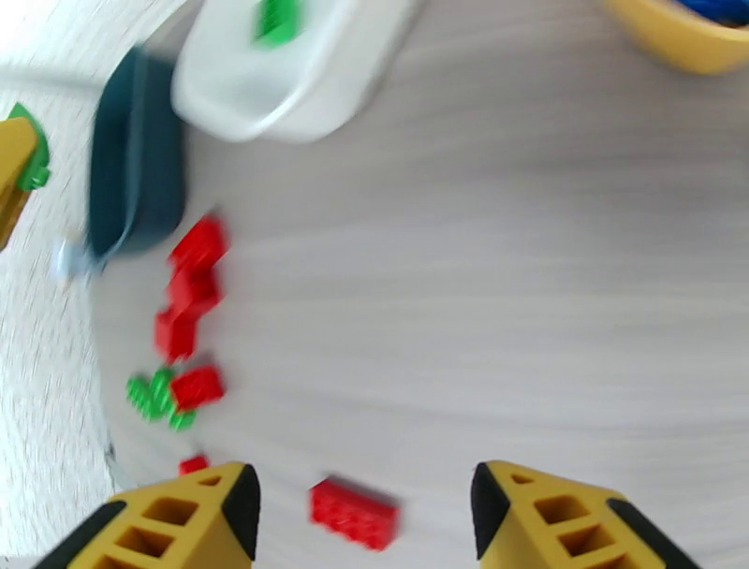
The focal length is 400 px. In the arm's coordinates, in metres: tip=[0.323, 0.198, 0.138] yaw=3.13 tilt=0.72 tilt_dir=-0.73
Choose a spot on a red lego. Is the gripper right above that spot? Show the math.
Red lego: at (354, 513)
Spot straight below the gripper: (509, 374)
Offset right in the picture ≈ -0.089 m
Offset up in the picture ≈ -0.104 m
Picture right, in the arm's axes = (cos(yaw), sin(yaw)) = (cos(3.13), sin(3.13)) = (-1.000, 0.012)
Picture up, in the arm's axes = (-sin(yaw), cos(yaw)) = (-0.012, -1.000)
Move = offset right × picture right + offset up × picture up = -0.089 × (-1.000, 0.012) + (-0.104) × (-0.012, -1.000) = (0.090, 0.103) m
Goal = tip + move = (0.323, 0.198) + (0.090, 0.103) = (0.413, 0.301) m
Length of the move = √(0.090² + 0.103²) = 0.137 m
Lined up (within 0.02 m)? 0.137 ≥ 0.02, so no
